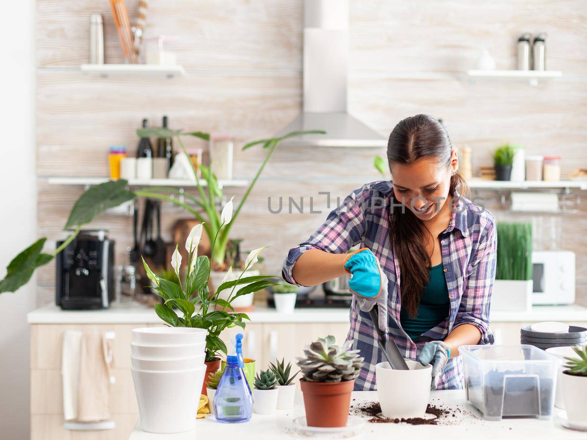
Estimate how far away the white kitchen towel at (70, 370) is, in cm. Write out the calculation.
Opposite edges: (72, 330), (67, 421)
Physical span across the view: about 40.3 cm
Span in the image = sqrt((72 - 67)^2 + (421 - 330)^2) = 91 px
Focal length: about 650 px
Distance from the camera = focal length * physical span / span in the image = 650 * 40.3 / 91 = 287.9 cm
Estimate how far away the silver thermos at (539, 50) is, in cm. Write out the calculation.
Opposite edges: (538, 34), (538, 71)
Physical span across the view: about 19.6 cm
Span in the image = 71 - 34 = 37 px
Distance from the camera = focal length * physical span / span in the image = 650 * 19.6 / 37 = 344.3 cm
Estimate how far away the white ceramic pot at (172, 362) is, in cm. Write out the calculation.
Opposite edges: (131, 364), (203, 362)
Physical span across the view: about 14.2 cm
Span in the image = sqrt((203 - 131)^2 + (364 - 362)^2) = 72 px
Distance from the camera = focal length * physical span / span in the image = 650 * 14.2 / 72 = 128.2 cm
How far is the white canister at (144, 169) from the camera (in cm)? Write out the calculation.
Opposite edges: (144, 157), (144, 179)
Physical span across the view: about 11.3 cm
Span in the image = 179 - 157 = 22 px
Distance from the camera = focal length * physical span / span in the image = 650 * 11.3 / 22 = 333.9 cm
